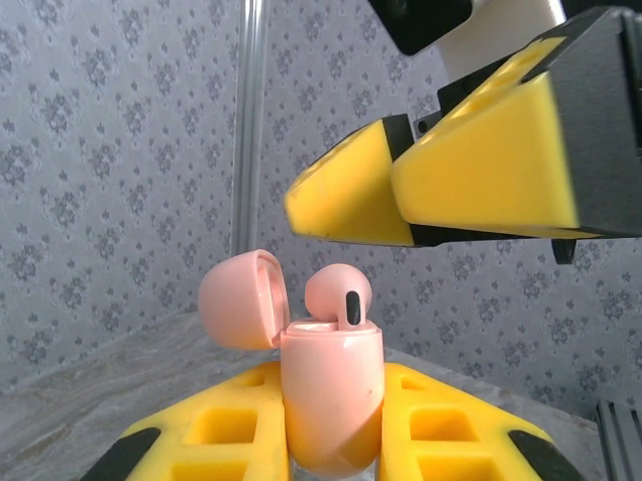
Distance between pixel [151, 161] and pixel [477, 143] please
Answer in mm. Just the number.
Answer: 675
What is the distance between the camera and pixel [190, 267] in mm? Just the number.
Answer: 803
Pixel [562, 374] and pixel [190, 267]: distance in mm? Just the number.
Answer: 707
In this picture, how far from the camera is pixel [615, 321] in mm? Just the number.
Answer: 599
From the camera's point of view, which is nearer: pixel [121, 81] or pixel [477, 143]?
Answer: pixel [477, 143]
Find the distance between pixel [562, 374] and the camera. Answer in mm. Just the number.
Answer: 650
